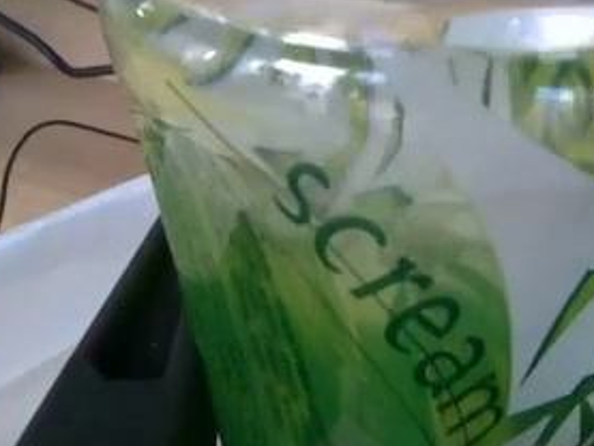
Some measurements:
farther target (the spot at pixel (71, 187), the spot at pixel (129, 357)) ... the spot at pixel (71, 187)
measured depth of the spot at pixel (95, 67) ... 0.48 m
3D distance between the spot at pixel (71, 187) and the spot at pixel (88, 429) ... 0.29 m
camera range to the spot at pixel (33, 170) ... 0.37 m
depth to the spot at pixel (88, 429) ... 0.07 m
the spot at pixel (157, 436) distance from viewpoint ... 0.07 m
